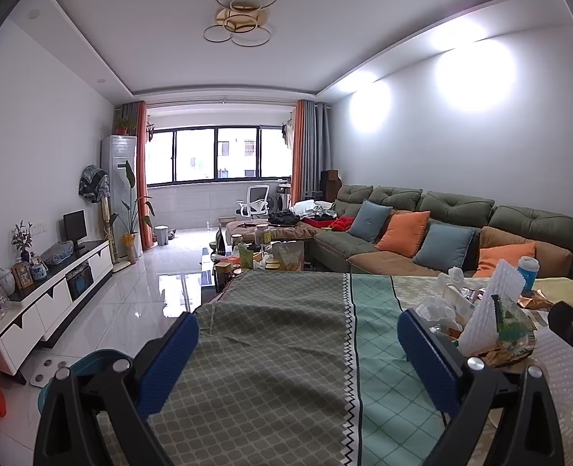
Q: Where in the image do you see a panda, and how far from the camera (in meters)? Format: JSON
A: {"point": null, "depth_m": null}
Q: How far is the floor tiles at [146, 292] from where the picture was taken? (Unit: meters) Format: JSON
A: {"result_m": 1.97}
